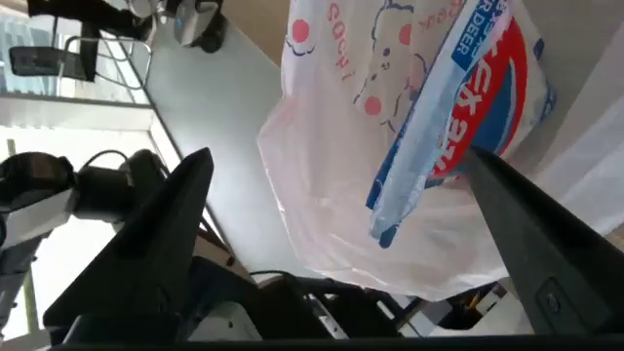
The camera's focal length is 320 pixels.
From this vantage point, how far off is the bag near x=361, y=147? No need to be exact. Answer: Looks like 238 mm.
If I'm looking through this camera, how far away is the point at x=138, y=251? No need to be exact. Answer: Maybe 78 mm.
Find the depth of the point at x=561, y=128. No need to be exact. Answer: 222 mm or so.
Estimate the distance between the camera and the point at x=412, y=54. No need to be exact. Answer: Roughly 238 mm.
